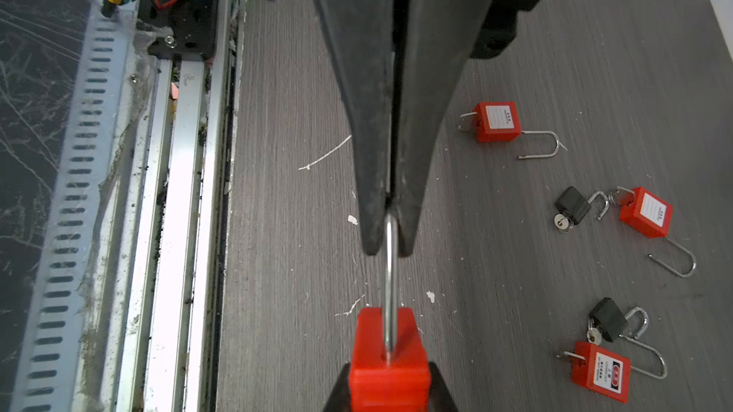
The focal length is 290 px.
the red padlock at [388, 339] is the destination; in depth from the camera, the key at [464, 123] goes closer
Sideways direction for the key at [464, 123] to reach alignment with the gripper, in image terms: left.
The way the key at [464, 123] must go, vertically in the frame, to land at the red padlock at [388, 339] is down.
